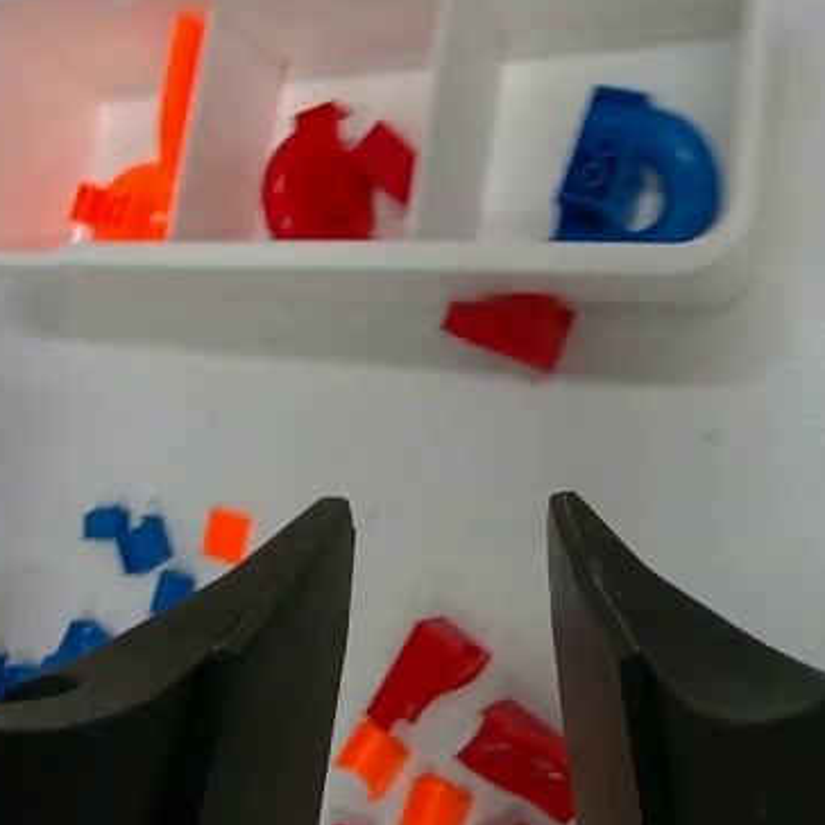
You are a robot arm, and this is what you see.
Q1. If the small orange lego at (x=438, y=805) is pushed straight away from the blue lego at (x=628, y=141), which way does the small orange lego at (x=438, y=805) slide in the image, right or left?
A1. left

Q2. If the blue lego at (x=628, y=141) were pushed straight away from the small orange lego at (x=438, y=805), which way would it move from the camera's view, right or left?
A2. right

